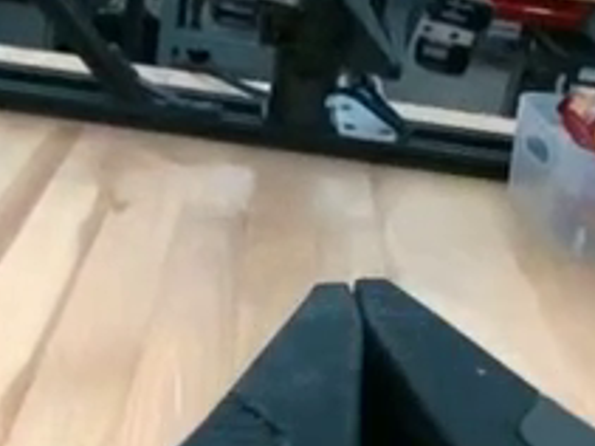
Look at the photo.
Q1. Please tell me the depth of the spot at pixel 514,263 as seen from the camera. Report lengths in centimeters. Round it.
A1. 63 centimeters

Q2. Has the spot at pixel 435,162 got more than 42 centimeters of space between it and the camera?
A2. yes

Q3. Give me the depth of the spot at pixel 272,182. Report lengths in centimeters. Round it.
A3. 69 centimeters

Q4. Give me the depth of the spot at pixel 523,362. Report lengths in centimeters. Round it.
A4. 52 centimeters

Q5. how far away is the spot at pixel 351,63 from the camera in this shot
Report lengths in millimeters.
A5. 543 millimeters

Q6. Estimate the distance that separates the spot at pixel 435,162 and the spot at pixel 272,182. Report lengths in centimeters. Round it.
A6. 15 centimeters

